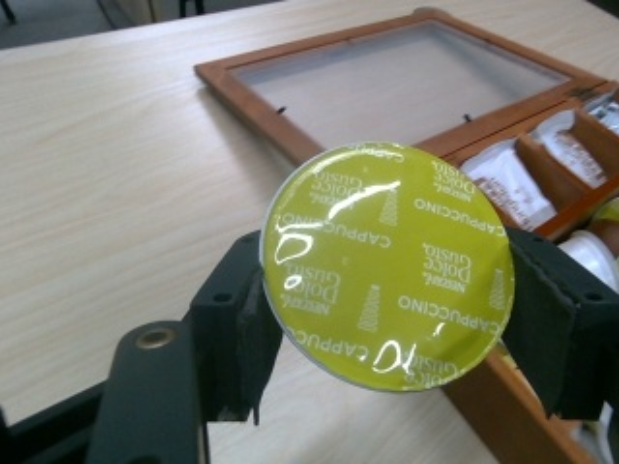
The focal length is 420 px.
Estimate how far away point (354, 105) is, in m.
0.33
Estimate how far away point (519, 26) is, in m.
0.48
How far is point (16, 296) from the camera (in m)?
0.21
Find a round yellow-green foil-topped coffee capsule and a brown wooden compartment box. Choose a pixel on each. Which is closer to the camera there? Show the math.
Round yellow-green foil-topped coffee capsule: pixel (385, 248), depth ≈ 8.9 cm
Brown wooden compartment box: pixel (492, 397), depth ≈ 17.4 cm
Compare the depths: 8.9 < 17.4
Closer to the camera: round yellow-green foil-topped coffee capsule
